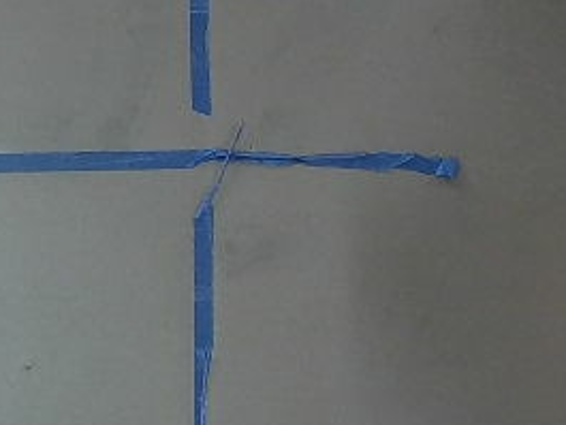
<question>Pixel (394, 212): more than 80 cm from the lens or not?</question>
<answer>no</answer>
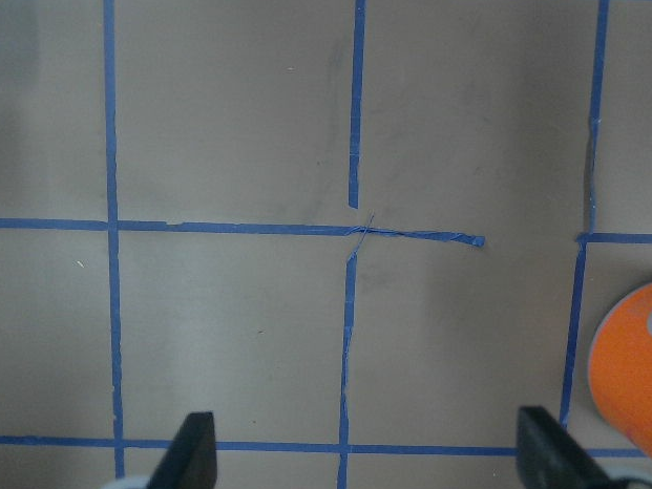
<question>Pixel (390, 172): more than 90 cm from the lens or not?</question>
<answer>no</answer>
